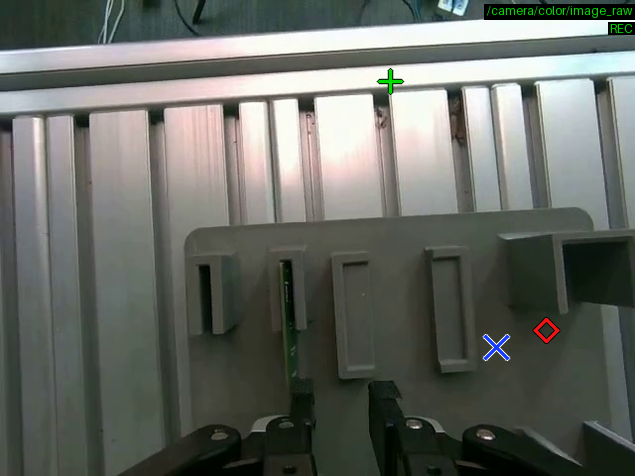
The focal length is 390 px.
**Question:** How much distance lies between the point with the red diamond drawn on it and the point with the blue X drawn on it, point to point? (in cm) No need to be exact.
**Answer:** 3 cm or so.

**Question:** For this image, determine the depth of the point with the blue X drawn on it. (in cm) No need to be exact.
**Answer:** Approximately 19 cm.

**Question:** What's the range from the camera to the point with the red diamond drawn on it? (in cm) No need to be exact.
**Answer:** About 19 cm from the camera.

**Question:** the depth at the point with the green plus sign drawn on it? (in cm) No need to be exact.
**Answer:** It's roughly 21 cm from the lens.

